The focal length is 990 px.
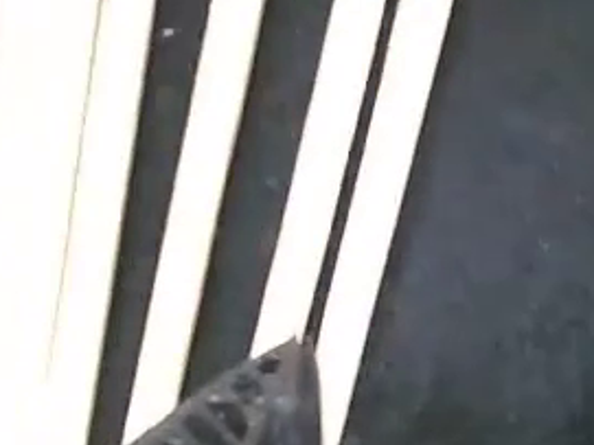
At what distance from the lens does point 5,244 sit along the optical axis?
0.125m

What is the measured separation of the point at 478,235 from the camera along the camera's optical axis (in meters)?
0.123

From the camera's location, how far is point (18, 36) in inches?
4.76

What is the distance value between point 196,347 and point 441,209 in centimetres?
3.6

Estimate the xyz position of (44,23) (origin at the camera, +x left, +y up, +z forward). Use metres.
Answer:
(0.029, 0.023, 0.120)

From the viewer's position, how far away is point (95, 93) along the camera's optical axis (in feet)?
0.401

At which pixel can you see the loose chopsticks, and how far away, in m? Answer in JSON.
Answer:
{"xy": [31, 169], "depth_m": 0.123}

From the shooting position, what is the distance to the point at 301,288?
126 mm

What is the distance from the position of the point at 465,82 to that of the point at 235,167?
0.099 ft

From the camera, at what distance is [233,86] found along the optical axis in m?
0.121

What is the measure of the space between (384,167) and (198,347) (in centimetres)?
3.3

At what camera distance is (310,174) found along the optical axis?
123mm

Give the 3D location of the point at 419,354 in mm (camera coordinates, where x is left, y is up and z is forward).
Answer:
(-16, -17, 126)

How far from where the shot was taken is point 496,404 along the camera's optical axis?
0.126 metres
